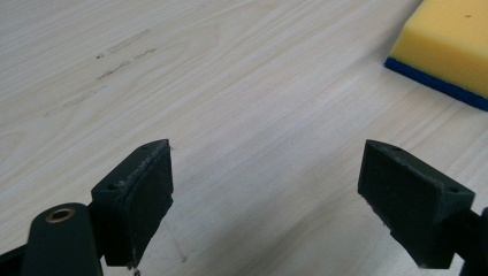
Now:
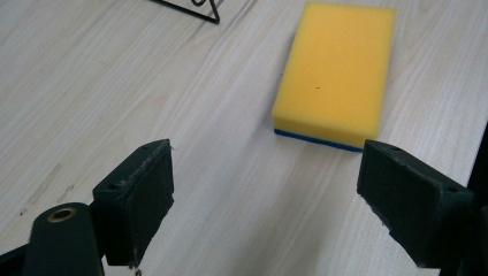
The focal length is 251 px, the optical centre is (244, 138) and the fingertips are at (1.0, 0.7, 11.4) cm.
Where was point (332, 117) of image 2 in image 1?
[479, 45]
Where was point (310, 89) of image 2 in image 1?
[458, 14]
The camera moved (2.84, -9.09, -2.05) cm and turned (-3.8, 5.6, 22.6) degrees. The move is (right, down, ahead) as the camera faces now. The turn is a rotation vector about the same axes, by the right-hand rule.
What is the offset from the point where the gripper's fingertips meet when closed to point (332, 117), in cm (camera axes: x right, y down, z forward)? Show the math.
In image 1: (479, 45)
Lens distortion: small
With the camera's turn undone = (479, 45) rotated by (3.8, -5.6, -22.6) degrees = (392, -43)
Shift in y = -43 - 117 = -160 px
Pixels from centre = -43 - 138 = -181 px
Depth = (focal length * move down - pixels from centre * move ahead) / shift = (251 * (-9.09) - (-181) * (-2.05)) / (-160) = (-2281.59 - 371.05) / (-160) = -2652.64 / (-160) = 16.6 cm
Right of the camera = (x - centre x) * depth / focal length = (332 - 244) * 16.6 / 251 = 5.8 cm
Down from the camera = (y - centre y) * depth / focal length = (117 - 138) * 16.6 / 251 = -1.4 cm
From the fingertips = (right, down, depth) - fingertips = (5.8, -1.4, 16.6) - (1.0, 0.7, 11.4) = (4.8, -2.1, 5.2) cm
Would the fingertips close on that exact spot? no
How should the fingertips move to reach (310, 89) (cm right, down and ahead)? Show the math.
In image 1: (458, 14)
Lens distortion: small
With the camera's turn undone = (458, 14) rotated by (3.8, -5.6, -22.6) degrees = (364, -66)
Shift in y = -66 - 89 = -155 px
Pixels from centre = -66 - 138 = -204 px
Depth = (focal length * move down - pixels from centre * move ahead) / shift = (251 * (-9.09) - (-204) * (-2.05)) / (-155) = (-2281.59 - 418.2) / (-155) = -2699.79 / (-155) = 17.4 cm
Right of the camera = (x - centre x) * depth / focal length = (310 - 244) * 17.4 / 251 = 4.6 cm
Down from the camera = (y - centre y) * depth / focal length = (89 - 138) * 17.4 / 251 = -3.4 cm
From the fingertips = (right, down, depth) - fingertips = (4.6, -3.4, 17.4) - (1.0, 0.7, 11.4) = (3.6, -4.1, 6.0) cm
Would the fingertips close on that exact spot? no
